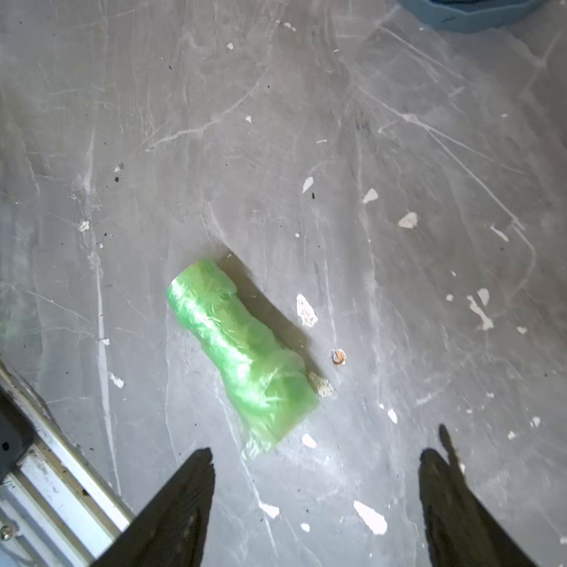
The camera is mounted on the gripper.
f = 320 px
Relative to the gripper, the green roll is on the left.
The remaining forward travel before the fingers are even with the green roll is 3.3 inches.
